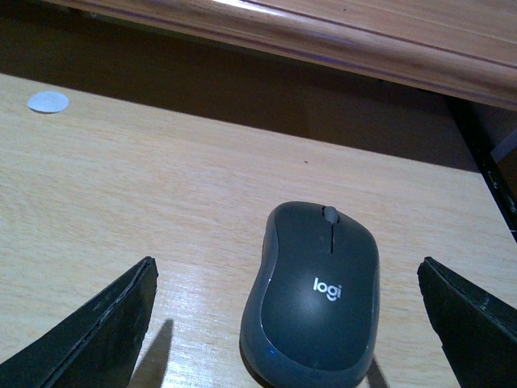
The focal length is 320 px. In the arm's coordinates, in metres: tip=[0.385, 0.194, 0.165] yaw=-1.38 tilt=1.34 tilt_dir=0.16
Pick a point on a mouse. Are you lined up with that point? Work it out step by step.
Mouse: pixel (316, 299)
Going straight down, the gripper lands at: (266, 315)
Error right in the image ≈ 0.018 m
Error up in the image ≈ 0.006 m
Image right, in the arm's axes = (cos(yaw), sin(yaw)) = (cos(-1.38), sin(-1.38)) = (0.190, -0.982)
Image up, in the arm's axes = (-sin(yaw), cos(yaw)) = (0.982, 0.190)
Move = error right * image right + error up * image up = 0.018 * (0.190, -0.982) + 0.006 * (0.982, 0.190) = (0.009, -0.017) m
Target = tip + move = (0.385, 0.194) + (0.009, -0.017) = (0.394, 0.177) m
Length of the move = sqrt(0.009^2 + (-0.017)^2) = 0.019 m
Lined up (within 0.02 m)? 0.019 < 0.02, so yes
